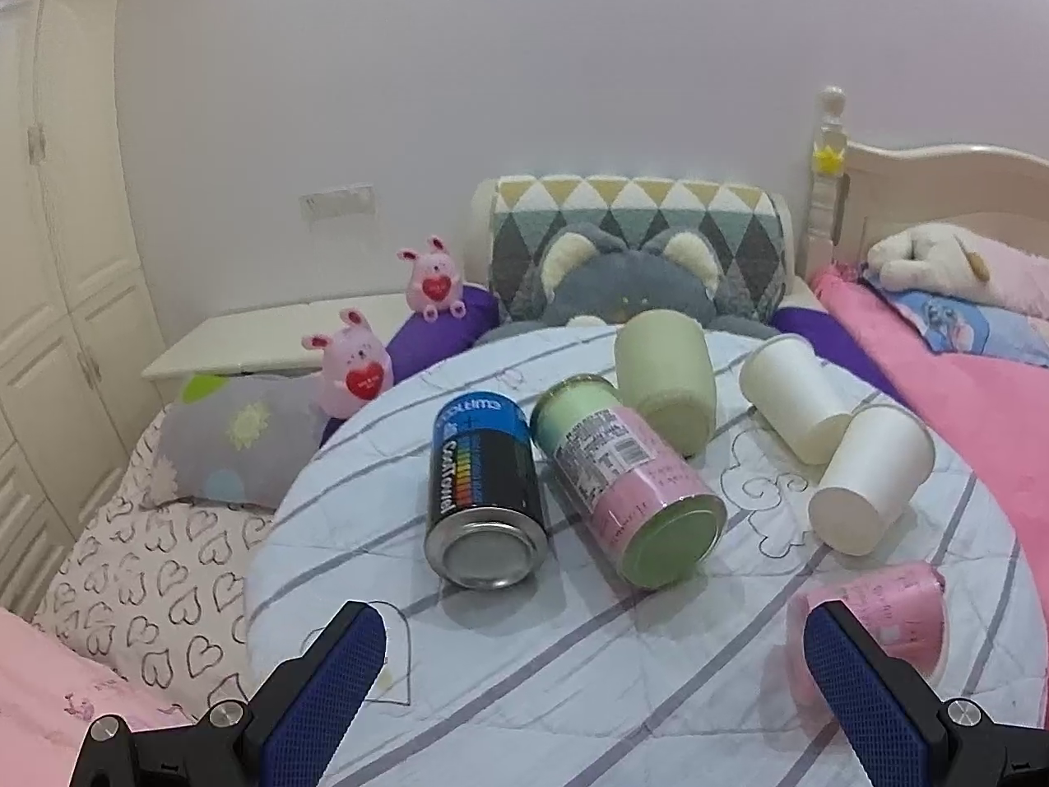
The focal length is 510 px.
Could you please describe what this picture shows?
A gripper reaches toward a round, quilted white surface holding cans and cups lying on their sides, in a bedroom with plush toys, pillows and pink bedding.
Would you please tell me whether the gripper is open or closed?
It is open.
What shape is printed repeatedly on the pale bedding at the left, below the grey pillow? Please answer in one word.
Hearts
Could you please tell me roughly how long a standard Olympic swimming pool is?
A standard Olympic swimming pool is 50 metres long.
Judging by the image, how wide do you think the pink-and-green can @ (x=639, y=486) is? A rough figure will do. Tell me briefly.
For the pink-and-green can @ (x=639, y=486), the width is 60 mm.
